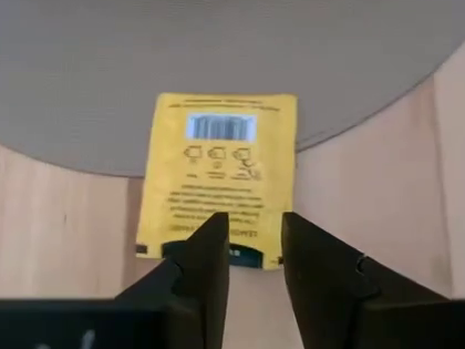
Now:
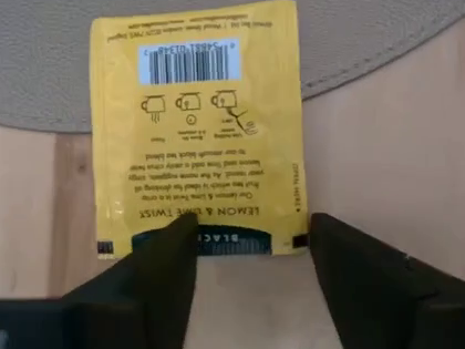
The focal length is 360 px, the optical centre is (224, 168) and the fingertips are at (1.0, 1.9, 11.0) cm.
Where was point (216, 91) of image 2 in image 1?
[236, 148]
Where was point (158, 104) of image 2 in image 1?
[196, 152]
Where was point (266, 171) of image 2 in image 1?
[265, 205]
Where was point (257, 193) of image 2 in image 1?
[257, 221]
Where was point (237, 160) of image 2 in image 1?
[245, 196]
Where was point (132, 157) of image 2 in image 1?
[171, 186]
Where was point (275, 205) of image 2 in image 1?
[268, 231]
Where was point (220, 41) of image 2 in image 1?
[243, 116]
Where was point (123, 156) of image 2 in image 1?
[165, 185]
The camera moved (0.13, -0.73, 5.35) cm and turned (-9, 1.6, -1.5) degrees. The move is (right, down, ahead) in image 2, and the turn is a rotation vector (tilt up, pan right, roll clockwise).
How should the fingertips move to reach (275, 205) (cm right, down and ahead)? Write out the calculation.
In image 1: (268, 231)
Lens distortion: small
With the camera's turn undone = (268, 231) rotated by (9, -1.6, 1.5) degrees = (256, 175)
Disparity in y = 175 − 205 = -30 px
Pixels from centre = 175 − 168 = 7 px
Depth = (focal length × move down − pixels from centre × move ahead) ÷ disparity = (360 × (-0.73) − 7 × 5.35) ÷ (-30) = (-262.8 − 37.45) ÷ (-30) = -300.25 ÷ (-30) = 10.0 cm
Right of the camera = (x − centre x) × depth ÷ focal length = (275 − 224) × 10.0 ÷ 360 = 1.4 cm
Down from the camera = (y − centre y) × depth ÷ focal length = (205 − 168) × 10.0 ÷ 360 = 1.0 cm
From the fingertips = (right, down, depth) − fingertips = (1.4, 1.0, 10.0) − (1.0, 1.9, 11.0) = (0.4, -0.9, -1.0) cm
Between the fingers? maybe
